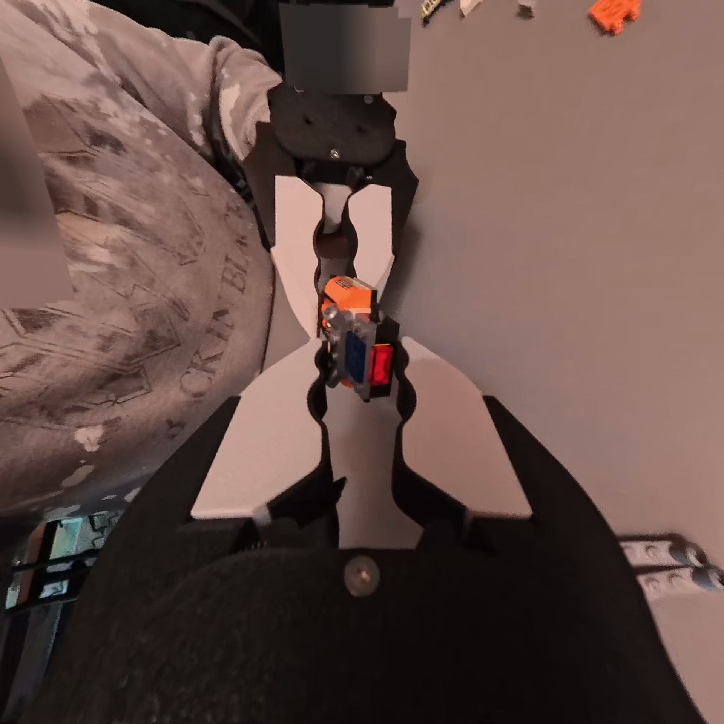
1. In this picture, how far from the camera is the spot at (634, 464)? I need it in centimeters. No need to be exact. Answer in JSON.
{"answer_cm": 14}
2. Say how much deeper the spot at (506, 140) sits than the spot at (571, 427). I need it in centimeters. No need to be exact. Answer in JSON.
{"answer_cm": 6}
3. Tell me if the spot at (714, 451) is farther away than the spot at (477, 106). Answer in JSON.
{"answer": false}
